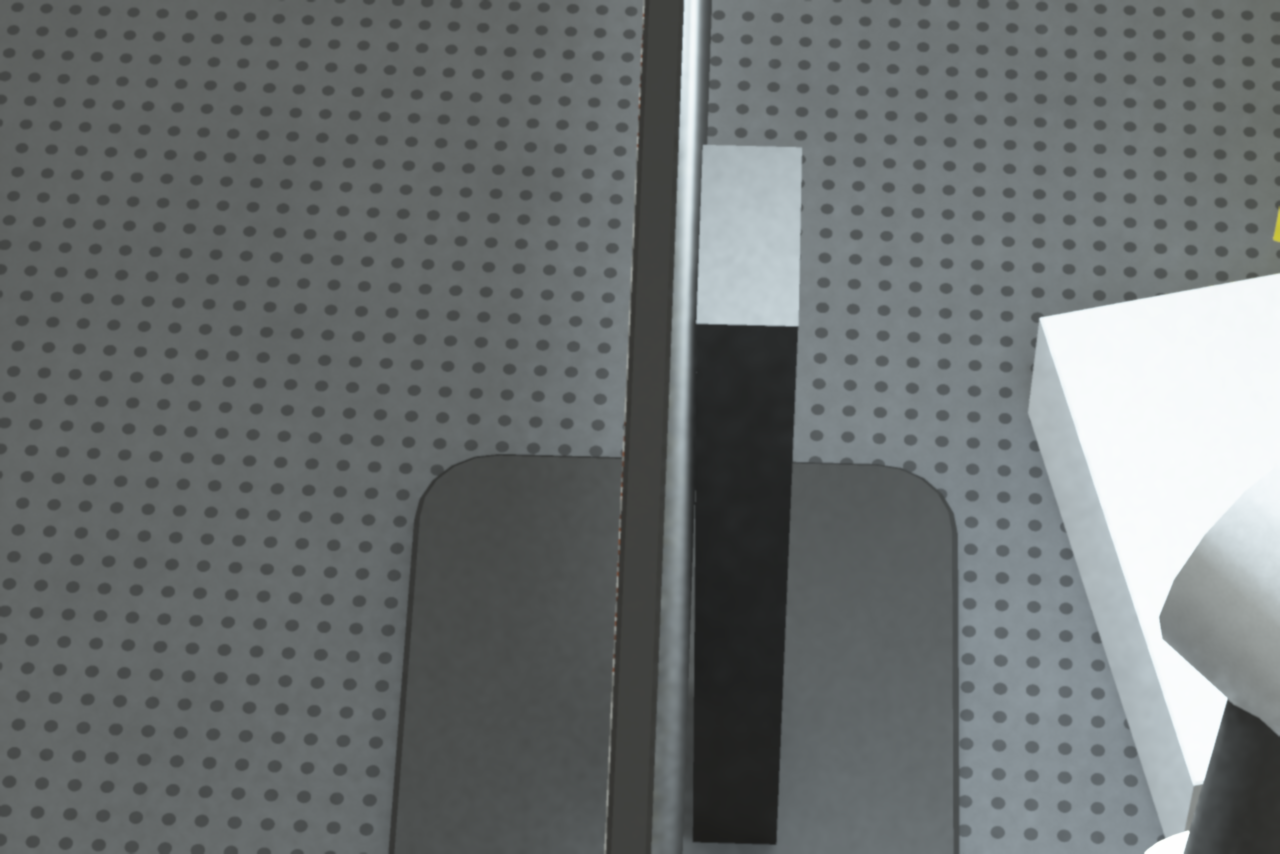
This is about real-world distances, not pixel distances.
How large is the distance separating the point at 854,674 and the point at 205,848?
0.667 feet

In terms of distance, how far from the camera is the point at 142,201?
1.43 metres

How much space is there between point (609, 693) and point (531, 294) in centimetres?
15.8

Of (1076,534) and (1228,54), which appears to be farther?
(1228,54)

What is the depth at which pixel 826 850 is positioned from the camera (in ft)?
4.22

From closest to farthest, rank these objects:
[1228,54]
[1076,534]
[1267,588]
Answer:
[1267,588] → [1076,534] → [1228,54]

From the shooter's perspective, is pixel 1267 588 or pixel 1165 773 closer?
pixel 1267 588

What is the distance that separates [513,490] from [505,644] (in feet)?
0.18

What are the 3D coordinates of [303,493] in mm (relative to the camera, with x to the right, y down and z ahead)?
(-106, 21, 1369)

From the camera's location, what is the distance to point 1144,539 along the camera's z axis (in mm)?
1294

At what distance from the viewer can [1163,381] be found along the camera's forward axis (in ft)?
4.35

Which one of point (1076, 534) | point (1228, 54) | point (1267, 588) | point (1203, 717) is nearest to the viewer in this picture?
point (1267, 588)

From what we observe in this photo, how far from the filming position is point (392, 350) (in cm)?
140.0

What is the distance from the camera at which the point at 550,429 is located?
4.535ft

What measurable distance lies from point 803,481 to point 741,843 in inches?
5.11

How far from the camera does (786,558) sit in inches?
45.40

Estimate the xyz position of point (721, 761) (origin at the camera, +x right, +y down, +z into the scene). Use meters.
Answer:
(0.023, 0.096, 1.247)

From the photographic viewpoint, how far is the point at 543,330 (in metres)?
1.40

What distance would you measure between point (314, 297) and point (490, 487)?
10.0 centimetres

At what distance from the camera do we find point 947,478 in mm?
1371

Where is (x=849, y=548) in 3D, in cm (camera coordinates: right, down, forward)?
(6.5, 3.8, 134.5)

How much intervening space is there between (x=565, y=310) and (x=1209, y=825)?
48.4 cm
